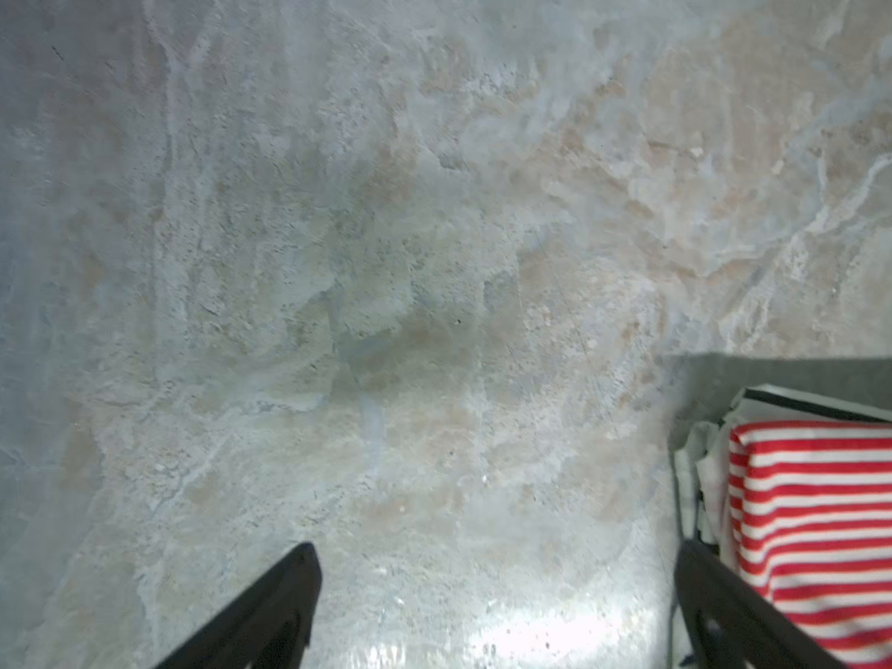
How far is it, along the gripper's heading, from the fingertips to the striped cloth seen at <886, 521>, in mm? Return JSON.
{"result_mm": 64}
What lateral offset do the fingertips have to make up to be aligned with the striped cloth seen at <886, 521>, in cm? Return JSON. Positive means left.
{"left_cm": -19.2}
